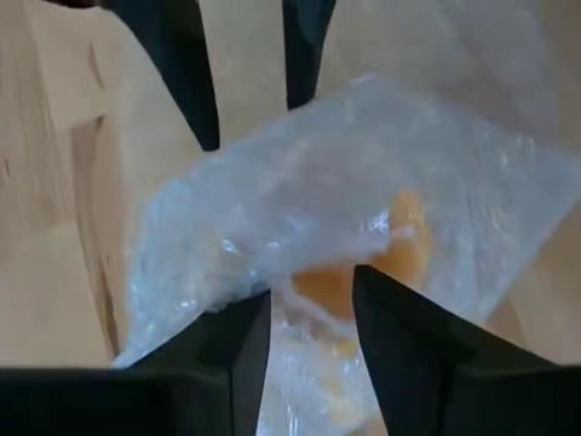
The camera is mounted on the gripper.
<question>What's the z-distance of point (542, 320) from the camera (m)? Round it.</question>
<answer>0.23 metres</answer>
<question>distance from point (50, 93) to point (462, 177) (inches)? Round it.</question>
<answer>12 inches</answer>
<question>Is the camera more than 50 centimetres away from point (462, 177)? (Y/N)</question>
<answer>N</answer>
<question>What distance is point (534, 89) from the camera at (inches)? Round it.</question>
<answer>11 inches</answer>
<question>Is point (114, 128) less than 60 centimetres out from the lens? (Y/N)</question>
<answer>Y</answer>
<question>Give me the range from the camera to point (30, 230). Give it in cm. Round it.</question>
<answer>26 centimetres</answer>
